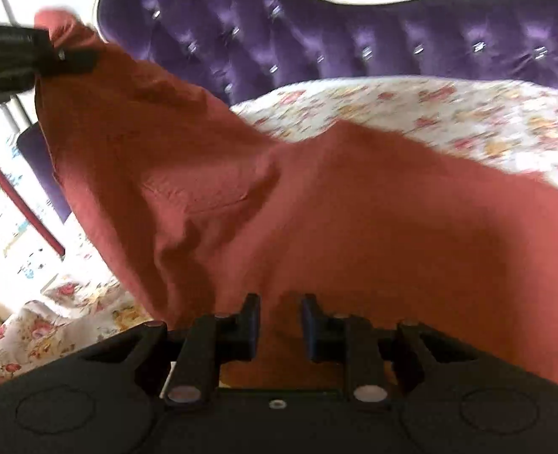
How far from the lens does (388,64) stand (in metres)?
0.43

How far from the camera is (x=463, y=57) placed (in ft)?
1.14

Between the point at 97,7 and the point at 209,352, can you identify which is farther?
the point at 97,7

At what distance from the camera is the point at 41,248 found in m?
0.89

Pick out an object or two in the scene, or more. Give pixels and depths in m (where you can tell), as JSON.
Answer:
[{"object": "flat pants", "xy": [318, 206]}, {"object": "floral cover", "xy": [445, 120], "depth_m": 0.281}]

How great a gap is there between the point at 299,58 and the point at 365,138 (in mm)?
354

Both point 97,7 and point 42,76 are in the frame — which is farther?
point 97,7

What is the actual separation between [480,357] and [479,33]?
448 mm

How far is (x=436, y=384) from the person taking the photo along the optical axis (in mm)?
54

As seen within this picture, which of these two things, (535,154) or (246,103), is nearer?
(535,154)

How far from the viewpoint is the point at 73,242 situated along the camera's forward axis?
1.216 feet

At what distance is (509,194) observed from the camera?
6.53 inches

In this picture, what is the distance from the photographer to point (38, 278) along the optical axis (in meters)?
0.88

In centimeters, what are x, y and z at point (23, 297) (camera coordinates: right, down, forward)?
(-93.9, 25.5, 85.3)

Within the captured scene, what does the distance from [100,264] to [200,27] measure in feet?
1.64

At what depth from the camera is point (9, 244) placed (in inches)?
33.78

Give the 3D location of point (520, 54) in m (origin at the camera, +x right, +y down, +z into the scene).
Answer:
(0.323, -0.232, 0.281)

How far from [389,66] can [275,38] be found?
0.21 m
